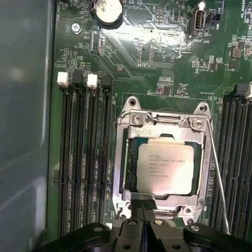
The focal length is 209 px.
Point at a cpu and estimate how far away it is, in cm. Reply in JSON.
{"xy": [166, 168], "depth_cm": 16.2}
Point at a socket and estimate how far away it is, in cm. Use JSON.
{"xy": [122, 158], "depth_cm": 16.6}
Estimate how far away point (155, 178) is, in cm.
16.3
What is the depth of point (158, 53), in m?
0.161
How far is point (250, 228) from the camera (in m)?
0.171
